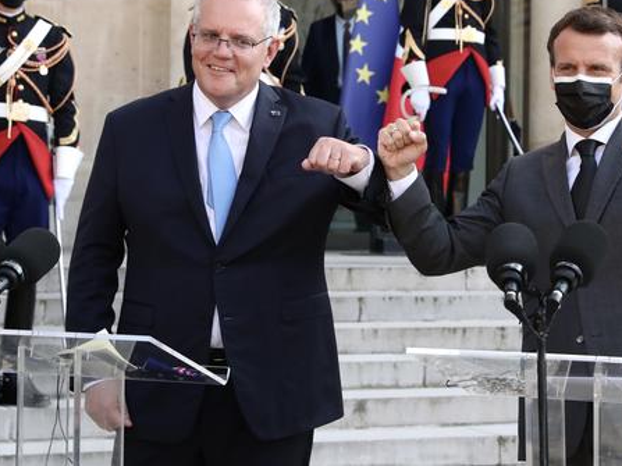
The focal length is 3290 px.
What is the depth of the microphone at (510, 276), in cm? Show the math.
Opposite edges: (520, 223), (506, 308)
True span parallel to the image plane ~ 17.7 cm
Apparent span = sqrt((520 - 506)**2 + (308 - 223)**2) = 86 px
Depth = focal length * true span / apparent span = 3290 * 17.7 / 86 = 677.1 cm
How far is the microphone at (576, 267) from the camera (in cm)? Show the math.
Opposite edges: (594, 222), (548, 313)
True span parallel to the image plane ~ 20.9 cm
Apparent span = sqrt((594 - 548)**2 + (313 - 222)**2) = 102 px
Depth = focal length * true span / apparent span = 3290 * 20.9 / 102 = 674.1 cm
